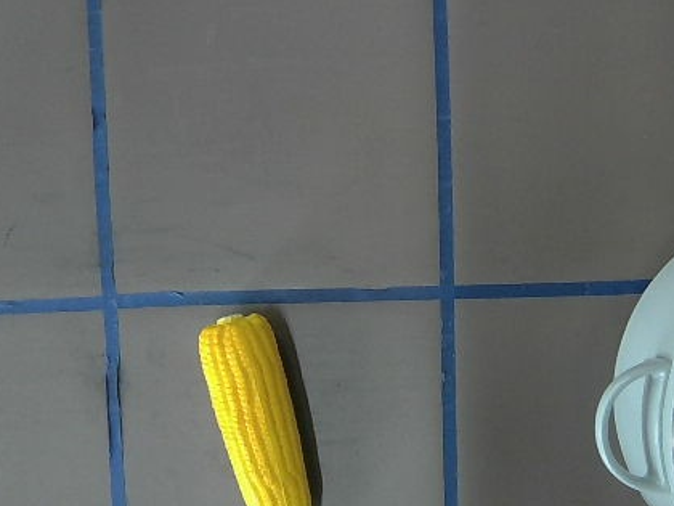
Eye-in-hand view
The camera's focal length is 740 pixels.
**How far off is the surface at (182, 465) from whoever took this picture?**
roughly 54.3 centimeters

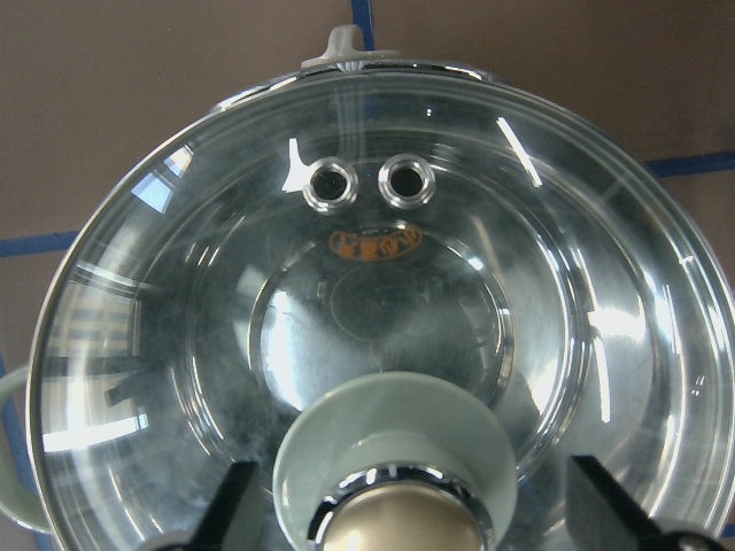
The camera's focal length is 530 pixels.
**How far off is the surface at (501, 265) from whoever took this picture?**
roughly 25.4 centimeters

